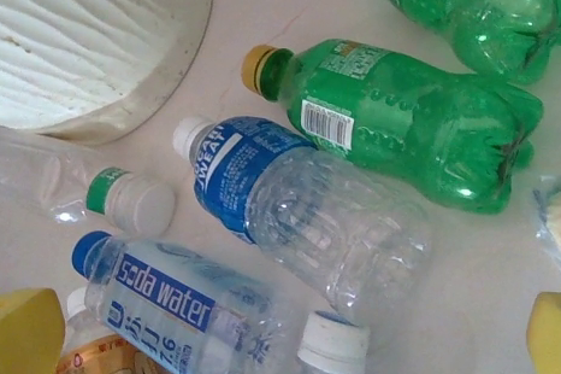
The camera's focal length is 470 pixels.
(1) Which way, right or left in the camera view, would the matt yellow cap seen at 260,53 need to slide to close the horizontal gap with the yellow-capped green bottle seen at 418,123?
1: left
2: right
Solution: 2: right
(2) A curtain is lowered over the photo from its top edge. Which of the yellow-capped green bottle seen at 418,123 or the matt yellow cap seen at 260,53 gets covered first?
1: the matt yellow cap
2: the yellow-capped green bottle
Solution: 1: the matt yellow cap
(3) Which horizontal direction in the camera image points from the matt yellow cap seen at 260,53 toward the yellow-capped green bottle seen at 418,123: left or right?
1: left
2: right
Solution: 2: right
